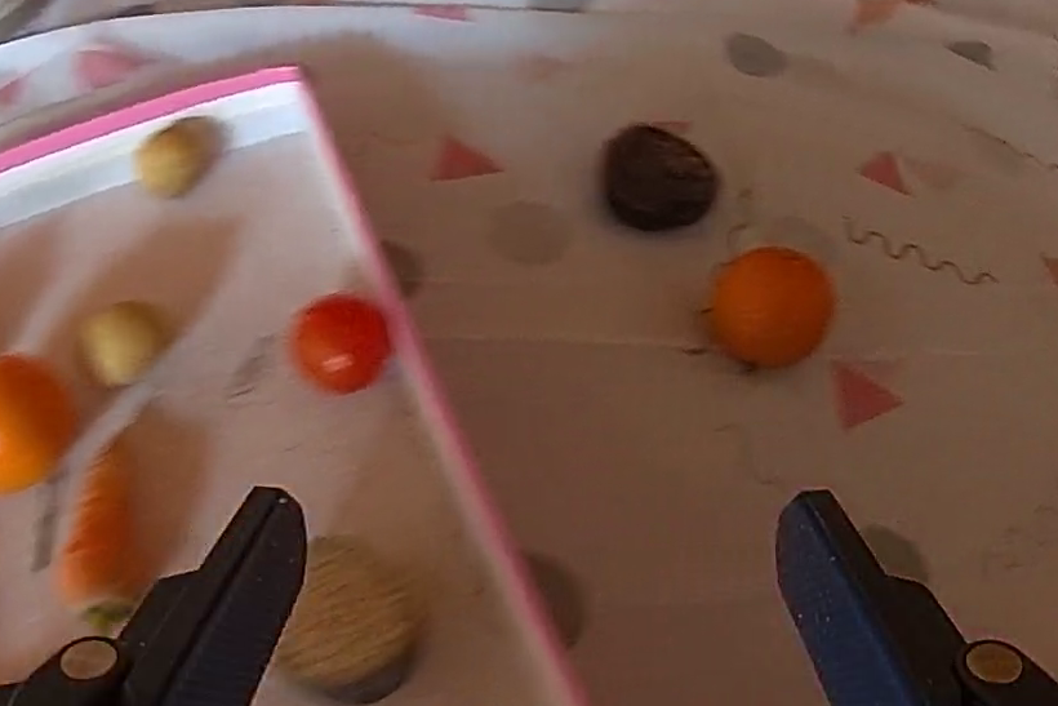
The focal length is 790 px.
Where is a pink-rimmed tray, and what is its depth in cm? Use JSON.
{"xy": [342, 474], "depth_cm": 21.0}
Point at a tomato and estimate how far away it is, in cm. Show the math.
Location: (341, 340)
Edge pixels: (291, 360), (389, 327)
Span in pixels = √((389 − 291)² + (360 − 327)²) = 103 px
True span ≈ 3.0 cm
Depth = focal length × true span / span in pixels = 790 × 3.0 / 103 = 23.0 cm
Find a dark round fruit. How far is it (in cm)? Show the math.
Location: (659, 176)
Edge pixels: (599, 169), (719, 193)
Span in pixels = √((719 − 599)² + (193 − 169)²) = 122 px
True span ≈ 4.4 cm
Depth = focal length × true span / span in pixels = 790 × 4.4 / 122 = 28.5 cm
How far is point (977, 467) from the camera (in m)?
0.229
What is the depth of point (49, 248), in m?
0.255
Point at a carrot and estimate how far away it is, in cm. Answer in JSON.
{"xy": [98, 531], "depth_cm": 17.5}
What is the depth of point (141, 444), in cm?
20.9
